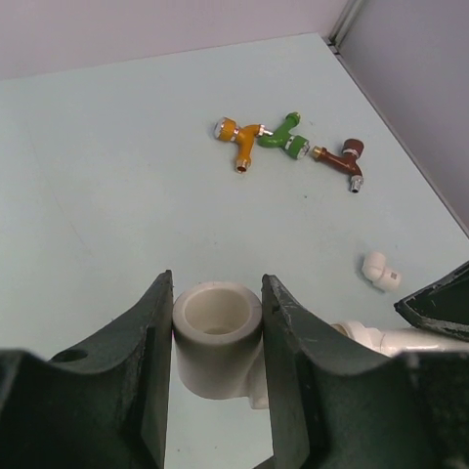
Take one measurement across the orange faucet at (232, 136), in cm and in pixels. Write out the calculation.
True size: about 7.3 cm
Endpoints: (216, 125), (251, 149)
Size in pixels = sqrt((251 - 216)^2 + (149 - 125)^2) = 42 px
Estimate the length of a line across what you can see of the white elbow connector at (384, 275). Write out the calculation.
True size: about 6.6 cm
Endpoints: (365, 256), (396, 287)
Size in pixels = sqrt((396 - 365)^2 + (287 - 256)^2) = 44 px
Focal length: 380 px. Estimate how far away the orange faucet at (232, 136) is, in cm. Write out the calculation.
Depth = focal length * true size / size in pixels = 380 * 7.3 / 42 = 66.0 cm
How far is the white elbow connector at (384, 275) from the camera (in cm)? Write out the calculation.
Depth = focal length * true size / size in pixels = 380 * 6.6 / 44 = 57.0 cm
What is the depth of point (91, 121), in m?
0.641
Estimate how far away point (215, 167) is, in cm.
66.0
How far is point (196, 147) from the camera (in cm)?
66.9
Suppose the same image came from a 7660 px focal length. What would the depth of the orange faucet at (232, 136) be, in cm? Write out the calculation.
Depth = focal length * true size / size in pixels = 7660 * 7.3 / 42 = 1331.4 cm
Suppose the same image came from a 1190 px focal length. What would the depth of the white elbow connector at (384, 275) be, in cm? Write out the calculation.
Depth = focal length * true size / size in pixels = 1190 * 6.6 / 44 = 178.5 cm
